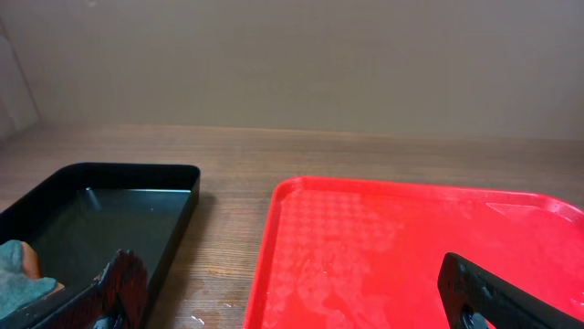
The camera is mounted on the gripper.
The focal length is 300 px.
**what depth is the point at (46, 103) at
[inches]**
Estimated at 23.9 inches.

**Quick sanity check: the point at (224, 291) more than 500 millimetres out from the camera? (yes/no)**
No.

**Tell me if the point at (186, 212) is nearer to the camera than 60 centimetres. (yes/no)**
Yes.

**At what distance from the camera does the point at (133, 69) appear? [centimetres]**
Roughly 57.0 centimetres from the viewpoint.

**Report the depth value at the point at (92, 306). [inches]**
Around 2.8 inches.

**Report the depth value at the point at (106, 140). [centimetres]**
The point at (106, 140) sits about 55.3 centimetres away.

